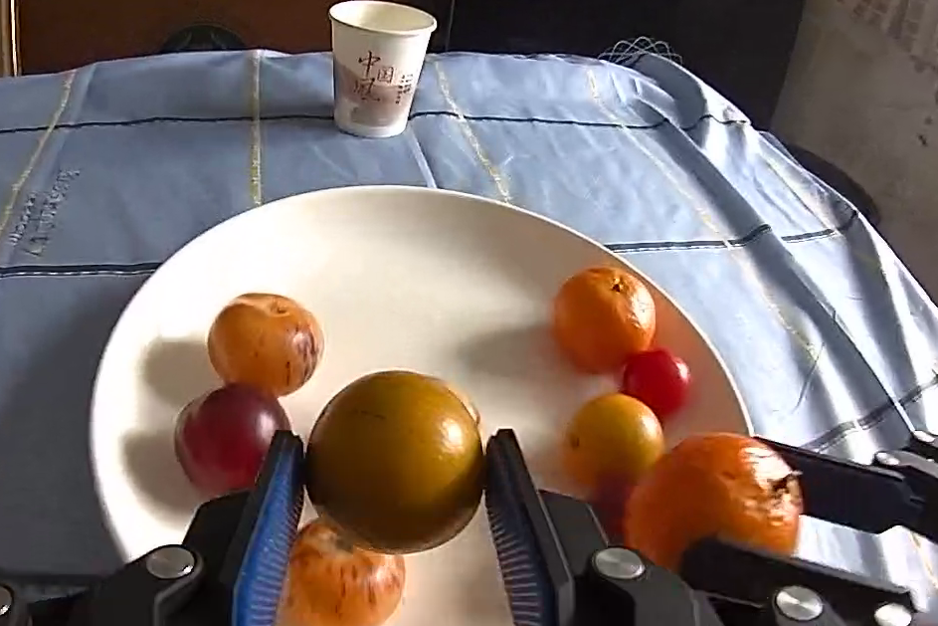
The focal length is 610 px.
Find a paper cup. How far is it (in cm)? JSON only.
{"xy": [380, 68], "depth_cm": 38.5}
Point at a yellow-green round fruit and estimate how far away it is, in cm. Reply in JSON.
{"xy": [396, 458], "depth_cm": 10.7}
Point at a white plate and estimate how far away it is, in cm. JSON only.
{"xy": [401, 239], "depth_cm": 31.0}
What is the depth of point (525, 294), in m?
0.30
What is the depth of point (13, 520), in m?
0.19
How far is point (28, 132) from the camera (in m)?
0.38
